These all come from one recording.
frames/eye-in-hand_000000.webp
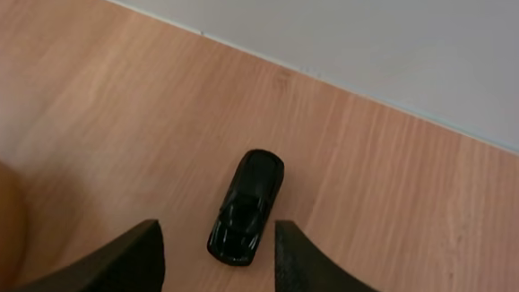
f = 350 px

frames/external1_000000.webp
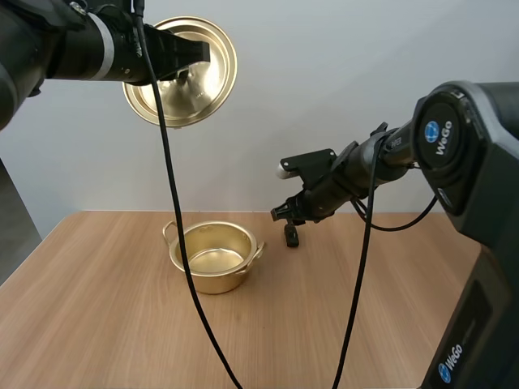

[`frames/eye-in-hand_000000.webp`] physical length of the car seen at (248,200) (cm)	7
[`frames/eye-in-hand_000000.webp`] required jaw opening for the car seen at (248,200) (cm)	3
